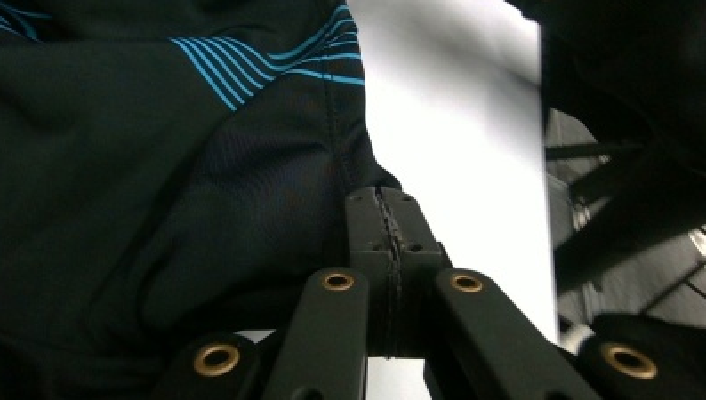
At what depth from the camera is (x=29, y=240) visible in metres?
0.098

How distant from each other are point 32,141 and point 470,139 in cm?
21.3

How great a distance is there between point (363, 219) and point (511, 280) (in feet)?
0.397

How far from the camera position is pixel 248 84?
181 millimetres

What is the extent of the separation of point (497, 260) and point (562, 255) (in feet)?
0.954

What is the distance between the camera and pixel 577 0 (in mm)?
243

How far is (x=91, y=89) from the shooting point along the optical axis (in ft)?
0.427

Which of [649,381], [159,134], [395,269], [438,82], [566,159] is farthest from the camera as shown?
[566,159]

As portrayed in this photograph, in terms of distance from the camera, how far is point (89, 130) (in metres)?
0.123

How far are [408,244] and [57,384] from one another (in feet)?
0.287

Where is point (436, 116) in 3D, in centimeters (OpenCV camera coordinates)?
(5.1, -5.2, 23.9)

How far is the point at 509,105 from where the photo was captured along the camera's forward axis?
278 millimetres

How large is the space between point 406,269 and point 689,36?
9.82 inches

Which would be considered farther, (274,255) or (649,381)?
(274,255)

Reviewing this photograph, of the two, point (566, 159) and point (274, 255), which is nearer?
point (274, 255)

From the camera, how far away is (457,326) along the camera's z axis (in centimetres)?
6.4

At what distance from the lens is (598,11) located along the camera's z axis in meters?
0.242

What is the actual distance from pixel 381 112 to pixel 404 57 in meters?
0.060

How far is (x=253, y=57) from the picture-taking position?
0.191 metres

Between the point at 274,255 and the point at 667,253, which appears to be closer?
the point at 274,255

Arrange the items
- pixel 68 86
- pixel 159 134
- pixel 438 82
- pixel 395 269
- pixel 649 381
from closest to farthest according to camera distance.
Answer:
1. pixel 649 381
2. pixel 395 269
3. pixel 68 86
4. pixel 159 134
5. pixel 438 82

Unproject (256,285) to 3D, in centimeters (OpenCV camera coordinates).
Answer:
(-3.1, 2.8, 12.6)

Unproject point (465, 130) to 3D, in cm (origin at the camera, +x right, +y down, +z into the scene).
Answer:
(7.0, -4.4, 24.3)
